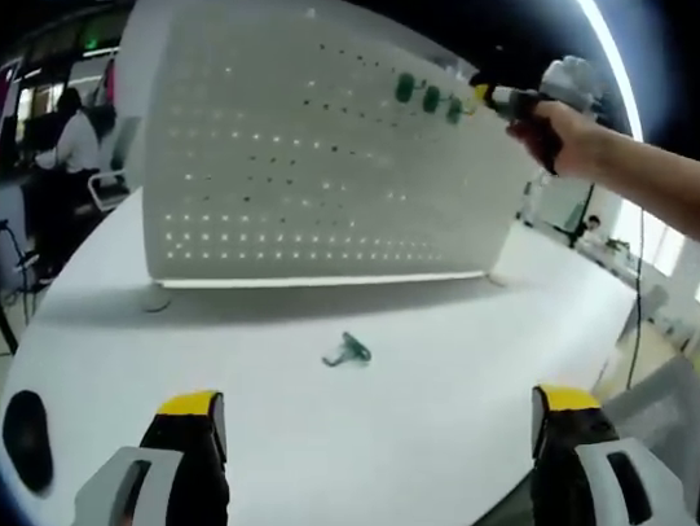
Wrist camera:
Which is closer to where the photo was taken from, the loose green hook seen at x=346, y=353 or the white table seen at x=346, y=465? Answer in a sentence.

The white table is closer.

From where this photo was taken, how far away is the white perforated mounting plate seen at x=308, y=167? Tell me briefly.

Around 33.5 cm.

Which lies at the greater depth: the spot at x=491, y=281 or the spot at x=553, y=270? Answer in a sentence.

The spot at x=553, y=270 is the farther one.

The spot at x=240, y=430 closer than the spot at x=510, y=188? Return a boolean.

True

